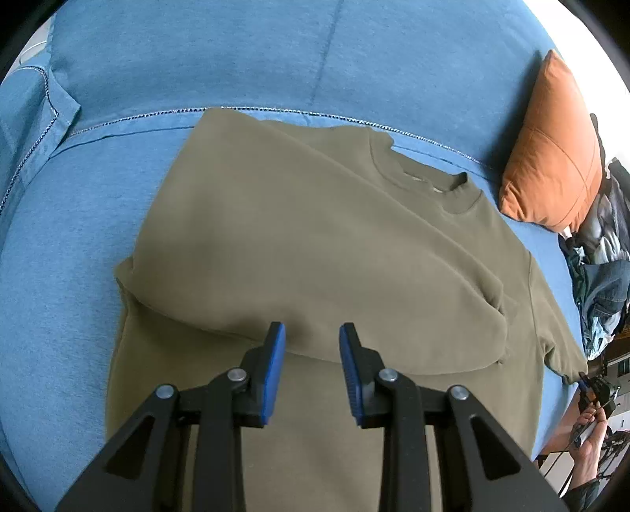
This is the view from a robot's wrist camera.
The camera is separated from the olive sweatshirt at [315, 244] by 17.0 centimetres.
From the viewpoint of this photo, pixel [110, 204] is 16.3 centimetres away.
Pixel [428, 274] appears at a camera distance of 19.0 centimetres.
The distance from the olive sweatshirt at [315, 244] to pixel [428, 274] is 10.2 centimetres.
